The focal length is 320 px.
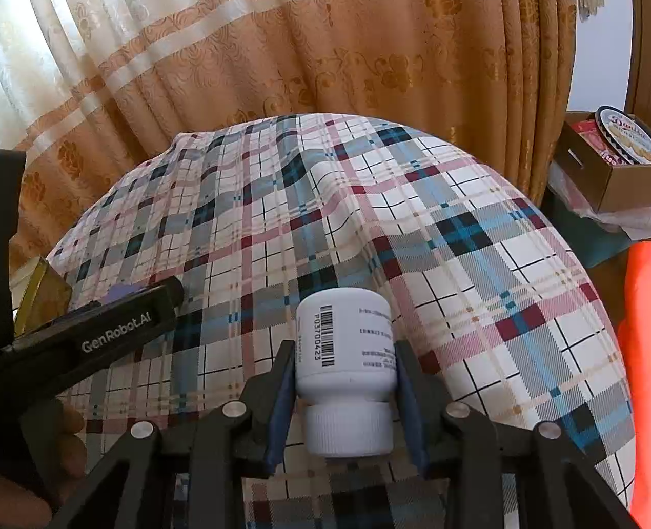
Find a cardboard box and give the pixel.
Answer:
(642, 181)

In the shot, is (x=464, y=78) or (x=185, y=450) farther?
(x=464, y=78)

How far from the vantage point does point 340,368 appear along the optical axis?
91 millimetres

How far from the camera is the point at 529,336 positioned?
10.2cm

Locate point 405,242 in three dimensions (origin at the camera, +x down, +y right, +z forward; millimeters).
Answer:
(-11, 39, 150)

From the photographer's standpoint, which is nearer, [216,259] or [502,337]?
[502,337]

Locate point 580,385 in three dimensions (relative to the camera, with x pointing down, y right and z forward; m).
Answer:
(0.045, 0.094, 0.082)

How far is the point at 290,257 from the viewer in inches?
6.98

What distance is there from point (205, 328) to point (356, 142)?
165 mm

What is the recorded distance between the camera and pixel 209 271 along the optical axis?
0.634 feet

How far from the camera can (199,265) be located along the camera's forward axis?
201 mm

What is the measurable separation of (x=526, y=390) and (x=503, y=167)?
0.640 m

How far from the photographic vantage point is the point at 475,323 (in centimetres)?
11.4

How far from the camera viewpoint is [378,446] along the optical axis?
8.5cm

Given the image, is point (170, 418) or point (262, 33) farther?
point (262, 33)

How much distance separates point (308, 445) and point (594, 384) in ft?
0.355

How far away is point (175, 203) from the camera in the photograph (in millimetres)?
254

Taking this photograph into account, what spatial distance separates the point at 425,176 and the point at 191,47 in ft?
1.415

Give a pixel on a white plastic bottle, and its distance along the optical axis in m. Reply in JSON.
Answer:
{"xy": [345, 351], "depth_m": 0.094}

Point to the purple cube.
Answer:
[122, 292]
